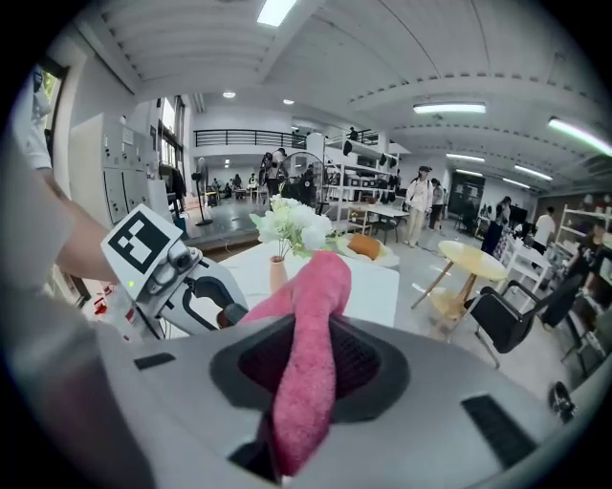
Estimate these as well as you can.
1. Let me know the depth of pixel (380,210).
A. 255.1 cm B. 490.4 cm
A. 255.1 cm
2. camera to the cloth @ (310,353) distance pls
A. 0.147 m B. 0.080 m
B. 0.080 m
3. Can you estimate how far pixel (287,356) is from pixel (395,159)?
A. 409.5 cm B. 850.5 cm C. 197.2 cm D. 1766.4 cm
A. 409.5 cm
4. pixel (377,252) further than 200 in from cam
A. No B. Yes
A. No
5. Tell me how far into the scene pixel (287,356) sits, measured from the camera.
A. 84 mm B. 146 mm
A. 84 mm
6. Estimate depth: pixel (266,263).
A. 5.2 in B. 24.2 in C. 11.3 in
B. 24.2 in
